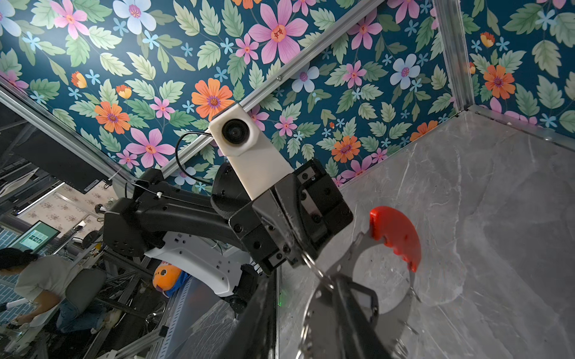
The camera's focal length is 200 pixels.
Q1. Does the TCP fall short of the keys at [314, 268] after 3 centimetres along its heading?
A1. no

